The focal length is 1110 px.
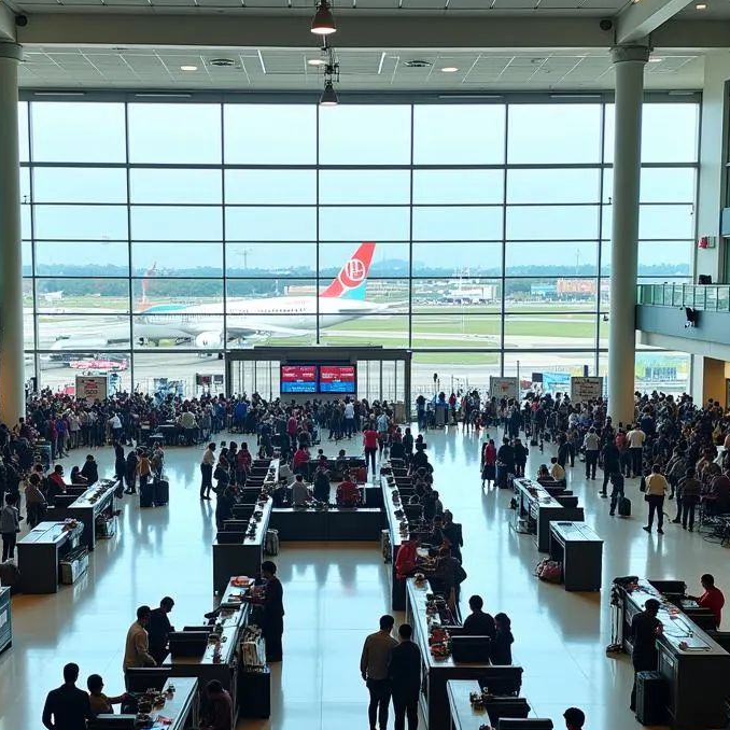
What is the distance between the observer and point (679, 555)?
61.8 feet

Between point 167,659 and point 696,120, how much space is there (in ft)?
101

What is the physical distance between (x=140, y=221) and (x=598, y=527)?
21088 mm

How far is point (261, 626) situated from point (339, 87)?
2628 centimetres

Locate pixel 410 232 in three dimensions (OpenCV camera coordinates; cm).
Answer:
(151, -440, 3723)

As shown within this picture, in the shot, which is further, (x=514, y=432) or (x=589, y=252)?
(x=589, y=252)

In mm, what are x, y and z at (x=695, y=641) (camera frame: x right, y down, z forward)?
(3432, 2876, 11611)

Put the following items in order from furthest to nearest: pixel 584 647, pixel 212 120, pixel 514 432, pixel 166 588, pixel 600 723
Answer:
1. pixel 212 120
2. pixel 514 432
3. pixel 166 588
4. pixel 584 647
5. pixel 600 723

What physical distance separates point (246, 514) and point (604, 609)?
655 centimetres

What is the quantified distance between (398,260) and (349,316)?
2.50m

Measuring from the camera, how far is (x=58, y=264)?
3676 cm

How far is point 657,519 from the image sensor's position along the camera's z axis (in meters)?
21.1

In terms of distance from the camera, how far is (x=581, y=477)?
88.3ft

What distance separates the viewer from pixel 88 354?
37.2m

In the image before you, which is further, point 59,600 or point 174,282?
point 174,282

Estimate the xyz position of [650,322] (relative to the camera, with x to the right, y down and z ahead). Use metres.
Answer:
(7.36, -1.09, 29.08)

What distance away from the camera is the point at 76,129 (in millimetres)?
36279

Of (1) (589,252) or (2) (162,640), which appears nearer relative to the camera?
(2) (162,640)

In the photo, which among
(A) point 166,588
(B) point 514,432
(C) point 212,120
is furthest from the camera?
(C) point 212,120

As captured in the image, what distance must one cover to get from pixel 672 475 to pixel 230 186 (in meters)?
19.1

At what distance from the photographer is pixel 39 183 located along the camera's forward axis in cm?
3616

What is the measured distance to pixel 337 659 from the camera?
13.3 meters

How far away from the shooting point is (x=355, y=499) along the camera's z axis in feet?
66.2
